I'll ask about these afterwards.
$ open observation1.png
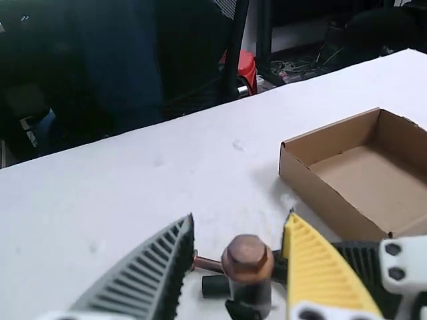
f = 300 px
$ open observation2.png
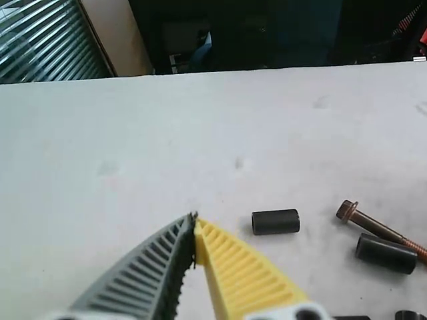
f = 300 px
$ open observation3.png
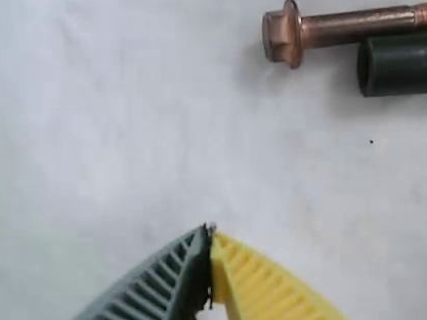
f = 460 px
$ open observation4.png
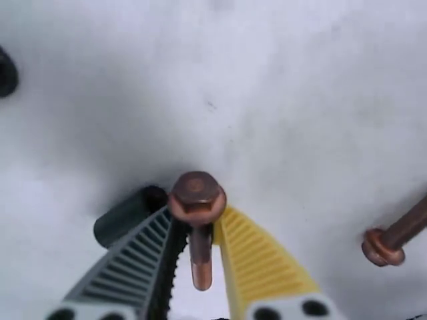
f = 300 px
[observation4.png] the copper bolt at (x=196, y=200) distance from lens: 109 mm
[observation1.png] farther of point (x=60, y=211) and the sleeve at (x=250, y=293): Point (x=60, y=211)
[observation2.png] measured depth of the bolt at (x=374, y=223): 233 mm
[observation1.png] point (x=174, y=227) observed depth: 120 mm
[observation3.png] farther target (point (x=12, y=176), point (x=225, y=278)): Point (x=12, y=176)
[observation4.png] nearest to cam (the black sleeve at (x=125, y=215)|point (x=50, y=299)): The black sleeve at (x=125, y=215)
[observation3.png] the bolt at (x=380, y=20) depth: 143 mm
